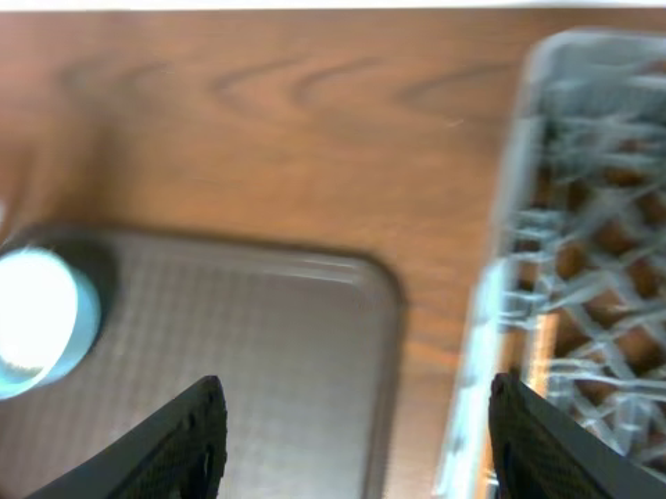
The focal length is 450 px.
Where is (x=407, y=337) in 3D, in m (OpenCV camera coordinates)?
(0.060, 0.071, 0.362)

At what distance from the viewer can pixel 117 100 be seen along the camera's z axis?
49.2 centimetres

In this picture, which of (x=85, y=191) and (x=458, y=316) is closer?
(x=458, y=316)

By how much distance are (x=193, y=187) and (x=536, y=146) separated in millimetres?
314

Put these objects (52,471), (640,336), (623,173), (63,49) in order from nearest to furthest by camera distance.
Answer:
(640,336)
(623,173)
(52,471)
(63,49)

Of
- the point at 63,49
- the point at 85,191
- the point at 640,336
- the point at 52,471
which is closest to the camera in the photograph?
the point at 640,336

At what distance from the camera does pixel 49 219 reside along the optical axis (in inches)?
18.56

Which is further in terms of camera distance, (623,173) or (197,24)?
(197,24)

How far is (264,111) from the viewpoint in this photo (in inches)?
17.57

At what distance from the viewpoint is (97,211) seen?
0.461 metres

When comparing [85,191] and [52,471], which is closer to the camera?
[52,471]

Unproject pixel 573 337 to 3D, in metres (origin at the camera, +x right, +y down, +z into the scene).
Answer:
(0.180, 0.066, 0.329)

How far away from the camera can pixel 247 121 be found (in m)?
0.448

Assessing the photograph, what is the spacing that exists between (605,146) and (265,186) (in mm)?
292

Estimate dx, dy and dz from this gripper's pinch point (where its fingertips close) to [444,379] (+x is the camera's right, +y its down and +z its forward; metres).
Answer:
(0.084, 0.066, 0.252)

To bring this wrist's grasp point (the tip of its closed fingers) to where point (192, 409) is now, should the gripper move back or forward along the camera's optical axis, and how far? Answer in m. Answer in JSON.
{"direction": "back", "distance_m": 0.018}

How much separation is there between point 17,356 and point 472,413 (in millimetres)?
404

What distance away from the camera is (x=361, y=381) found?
360 millimetres

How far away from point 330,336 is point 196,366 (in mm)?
122

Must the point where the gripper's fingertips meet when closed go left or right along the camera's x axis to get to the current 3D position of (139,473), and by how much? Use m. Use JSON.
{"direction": "left", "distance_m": 0.029}

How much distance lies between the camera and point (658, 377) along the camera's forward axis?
306mm

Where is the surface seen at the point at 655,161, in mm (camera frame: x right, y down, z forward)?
(252, -69, 340)

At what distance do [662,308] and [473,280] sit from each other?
5.29 inches

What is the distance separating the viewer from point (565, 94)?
1.104 feet

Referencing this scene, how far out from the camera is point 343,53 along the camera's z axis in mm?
442

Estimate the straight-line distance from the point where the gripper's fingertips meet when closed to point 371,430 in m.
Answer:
0.277

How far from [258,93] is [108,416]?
0.332 meters
